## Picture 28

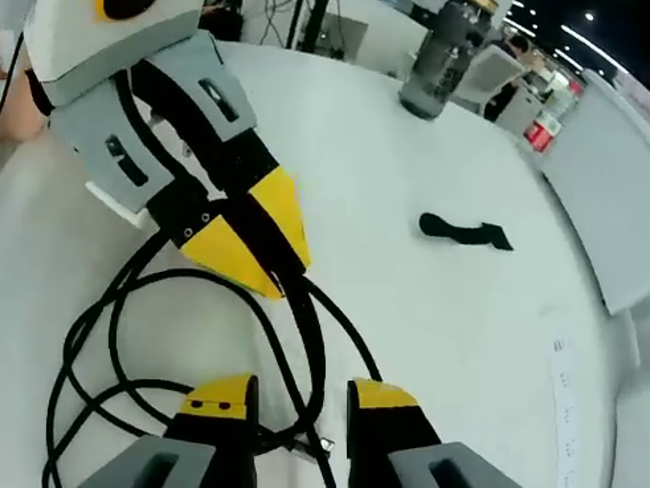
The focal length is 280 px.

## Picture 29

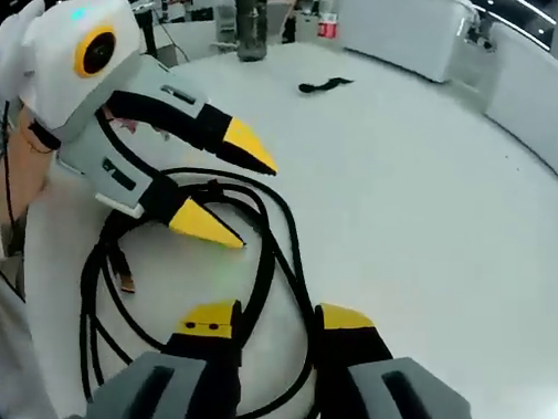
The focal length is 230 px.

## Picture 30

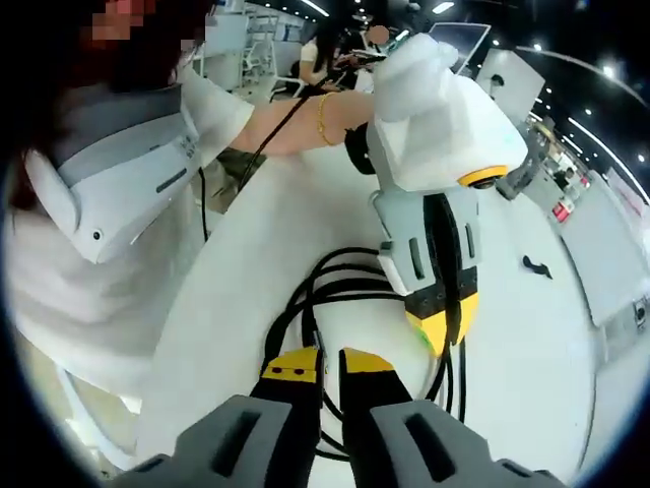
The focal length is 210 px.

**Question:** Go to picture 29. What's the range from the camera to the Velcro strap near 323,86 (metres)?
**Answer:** 0.335 m

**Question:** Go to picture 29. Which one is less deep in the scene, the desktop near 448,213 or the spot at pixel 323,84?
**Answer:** the desktop near 448,213

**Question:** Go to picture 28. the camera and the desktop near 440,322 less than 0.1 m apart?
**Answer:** no

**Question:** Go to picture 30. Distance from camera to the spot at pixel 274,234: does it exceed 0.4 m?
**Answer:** no

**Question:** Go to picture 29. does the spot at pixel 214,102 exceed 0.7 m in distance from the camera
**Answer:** no

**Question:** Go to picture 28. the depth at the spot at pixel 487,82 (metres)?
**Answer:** 1.130 m

